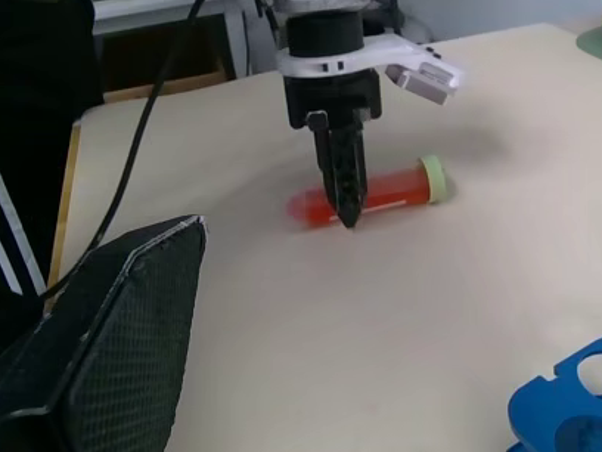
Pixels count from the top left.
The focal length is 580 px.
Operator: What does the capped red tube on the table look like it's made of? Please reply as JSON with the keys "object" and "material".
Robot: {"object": "red tube", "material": "plastic"}
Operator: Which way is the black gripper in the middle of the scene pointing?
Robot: It is pointing down toward the table.
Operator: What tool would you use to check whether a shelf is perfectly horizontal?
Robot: A spirit level
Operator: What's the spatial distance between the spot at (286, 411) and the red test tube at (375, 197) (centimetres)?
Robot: 17.2 cm.
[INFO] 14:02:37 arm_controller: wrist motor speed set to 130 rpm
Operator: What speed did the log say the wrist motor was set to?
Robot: The wrist motor speed was set to 130 rpm.
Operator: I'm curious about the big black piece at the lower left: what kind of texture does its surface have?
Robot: It has a fine, grid-like texture of small raised or recessed marks.
